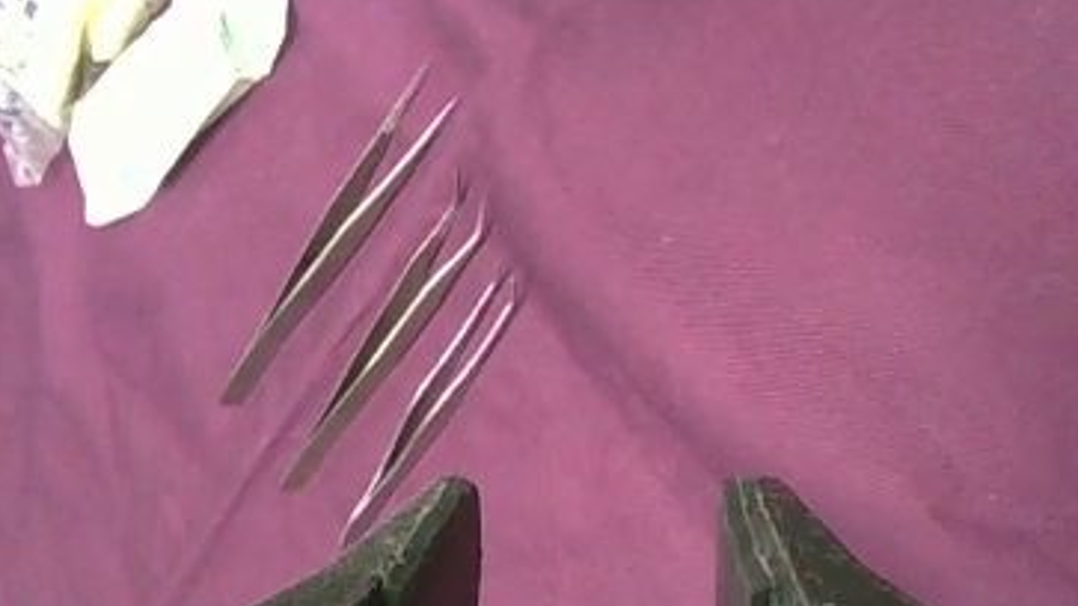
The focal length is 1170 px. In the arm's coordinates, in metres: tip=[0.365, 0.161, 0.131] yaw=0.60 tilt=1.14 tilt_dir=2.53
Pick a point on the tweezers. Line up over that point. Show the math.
Tweezers: at (363, 203)
Going straight down, the gripper lands at: (934, 505)
Gap right in the picture ≈ -0.171 m
Gap up in the picture ≈ 0.089 m
Picture right, in the arm's axes = (cos(yaw), sin(yaw)) = (cos(0.60), sin(0.60)) = (0.825, 0.565)
Picture up, in the arm's axes = (-sin(yaw), cos(yaw)) = (-0.565, 0.825)
Move = gap right × picture right + gap up × picture up = -0.171 × (0.825, 0.565) + 0.089 × (-0.565, 0.825) = (-0.191, -0.023) m
Goal = tip + move = (0.365, 0.161) + (-0.191, -0.023) = (0.174, 0.138) m
Distance to move = √((-0.191)² + (-0.023)²) = 0.192 m
Already lined up (within 0.02 m)? 0.192 ≥ 0.02, so no
